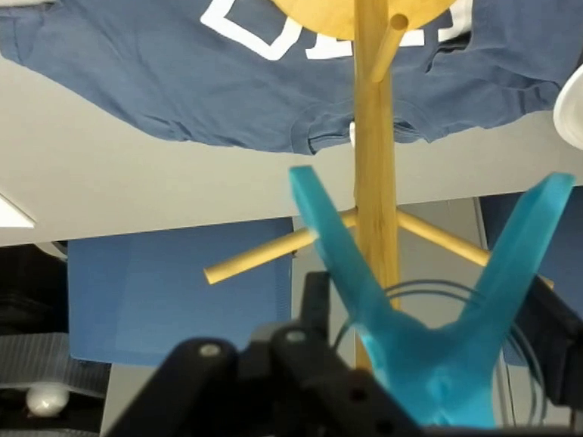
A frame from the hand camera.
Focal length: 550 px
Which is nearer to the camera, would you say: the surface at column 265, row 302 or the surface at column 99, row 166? the surface at column 99, row 166
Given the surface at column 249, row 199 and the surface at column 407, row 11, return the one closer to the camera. the surface at column 407, row 11
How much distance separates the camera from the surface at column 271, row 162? 70.2 centimeters
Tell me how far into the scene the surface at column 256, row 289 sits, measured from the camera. 108.5 centimeters
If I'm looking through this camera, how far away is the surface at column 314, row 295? 14.5 centimeters
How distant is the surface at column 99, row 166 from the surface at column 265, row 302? 46.7 centimeters
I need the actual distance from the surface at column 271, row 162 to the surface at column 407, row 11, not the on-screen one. 30.2 centimeters
